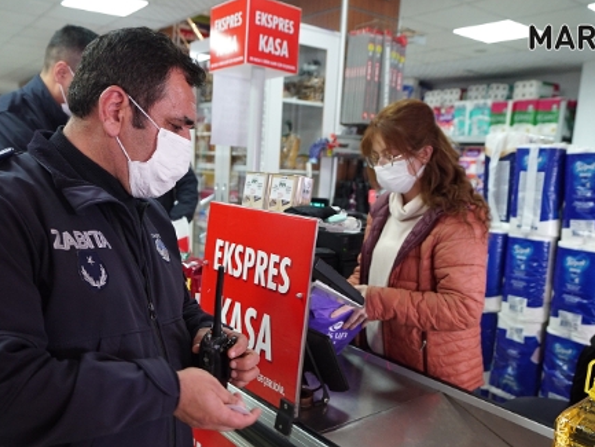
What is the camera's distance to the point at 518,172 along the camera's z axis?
320 centimetres

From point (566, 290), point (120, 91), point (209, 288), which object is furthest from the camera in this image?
point (566, 290)

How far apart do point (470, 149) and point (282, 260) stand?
21.6 feet

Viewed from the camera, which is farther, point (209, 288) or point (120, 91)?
point (209, 288)

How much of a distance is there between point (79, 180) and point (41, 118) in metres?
1.45

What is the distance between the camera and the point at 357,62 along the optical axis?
13.6 ft

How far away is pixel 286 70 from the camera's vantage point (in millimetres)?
2968

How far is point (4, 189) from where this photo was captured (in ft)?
2.70

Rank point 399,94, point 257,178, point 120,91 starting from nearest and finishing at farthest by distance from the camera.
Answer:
point 120,91
point 257,178
point 399,94

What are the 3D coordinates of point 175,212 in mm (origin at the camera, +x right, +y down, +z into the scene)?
(-834, -75, 3340)

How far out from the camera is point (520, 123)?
322 inches

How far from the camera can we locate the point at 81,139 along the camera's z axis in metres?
0.98

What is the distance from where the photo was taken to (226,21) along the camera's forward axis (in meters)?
2.85

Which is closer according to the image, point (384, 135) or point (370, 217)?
point (384, 135)

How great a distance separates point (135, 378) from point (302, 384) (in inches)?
28.4

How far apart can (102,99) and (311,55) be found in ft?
11.9

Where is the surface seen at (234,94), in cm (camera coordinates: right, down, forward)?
(-40, -81, 308)

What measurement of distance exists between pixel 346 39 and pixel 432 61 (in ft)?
17.3

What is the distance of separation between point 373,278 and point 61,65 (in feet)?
5.05

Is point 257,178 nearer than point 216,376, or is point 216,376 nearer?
point 216,376

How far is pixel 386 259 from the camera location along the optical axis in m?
1.79

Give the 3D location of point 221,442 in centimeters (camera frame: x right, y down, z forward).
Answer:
(-25, 71, 160)

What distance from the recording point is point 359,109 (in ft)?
13.6
